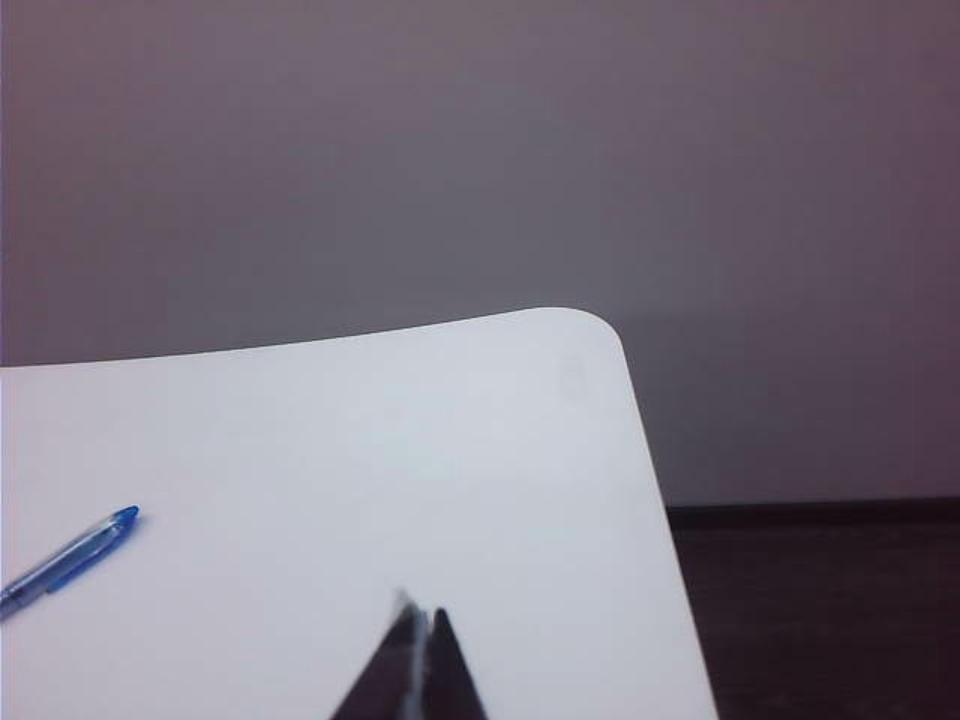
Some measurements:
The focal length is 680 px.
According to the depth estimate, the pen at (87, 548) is thirty-five centimetres from the camera.
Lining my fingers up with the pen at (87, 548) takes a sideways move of twenty centimetres to the left.
